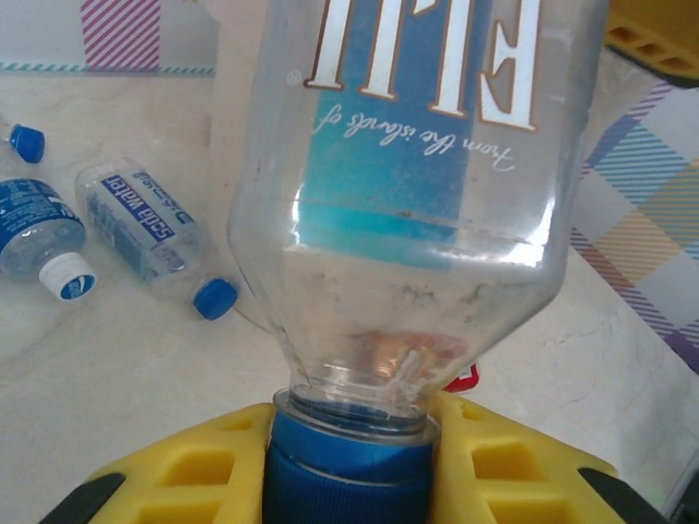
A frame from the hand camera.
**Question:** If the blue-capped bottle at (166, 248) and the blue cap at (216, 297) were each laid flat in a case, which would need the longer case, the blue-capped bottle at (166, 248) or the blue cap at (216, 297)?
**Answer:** The blue-capped bottle.

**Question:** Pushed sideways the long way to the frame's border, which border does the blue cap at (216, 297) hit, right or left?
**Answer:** Right.

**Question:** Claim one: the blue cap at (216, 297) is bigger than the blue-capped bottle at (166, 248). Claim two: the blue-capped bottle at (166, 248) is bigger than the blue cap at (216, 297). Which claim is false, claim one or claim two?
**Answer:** Claim one.

